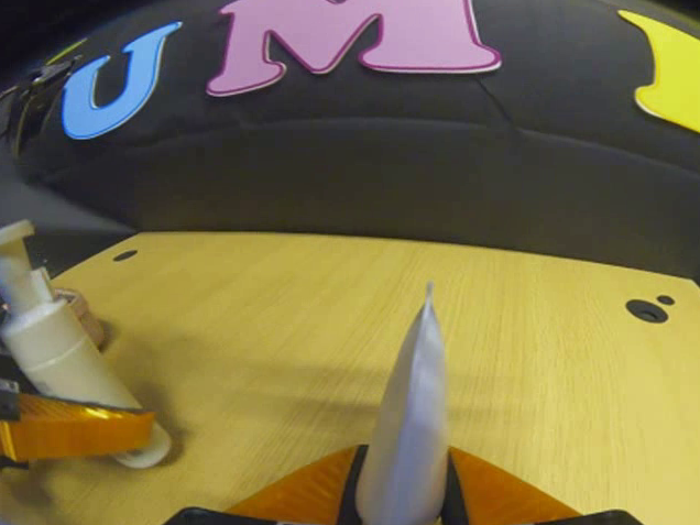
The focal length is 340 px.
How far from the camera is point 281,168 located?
469 millimetres

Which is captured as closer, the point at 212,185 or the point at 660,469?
the point at 660,469

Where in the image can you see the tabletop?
(553, 381)

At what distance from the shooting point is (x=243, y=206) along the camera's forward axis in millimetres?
539

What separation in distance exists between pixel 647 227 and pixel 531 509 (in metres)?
0.46

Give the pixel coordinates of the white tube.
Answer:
[408,425]

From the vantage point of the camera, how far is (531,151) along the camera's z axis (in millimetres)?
333

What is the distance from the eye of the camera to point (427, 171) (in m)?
0.41

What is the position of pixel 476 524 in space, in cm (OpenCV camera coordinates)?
(3.3, 8.1, 5.9)

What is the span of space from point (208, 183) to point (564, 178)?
534 millimetres

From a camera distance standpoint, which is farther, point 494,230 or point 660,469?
point 494,230

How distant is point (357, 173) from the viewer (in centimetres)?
44.1

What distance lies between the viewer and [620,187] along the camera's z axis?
0.30m

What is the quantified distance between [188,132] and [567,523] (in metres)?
0.63

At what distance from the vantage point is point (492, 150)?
0.35 m

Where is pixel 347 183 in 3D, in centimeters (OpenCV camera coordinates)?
(-0.7, -12.8, 45.7)

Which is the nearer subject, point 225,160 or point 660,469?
point 660,469

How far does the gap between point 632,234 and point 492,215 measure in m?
0.21

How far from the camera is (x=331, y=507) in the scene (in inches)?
2.96
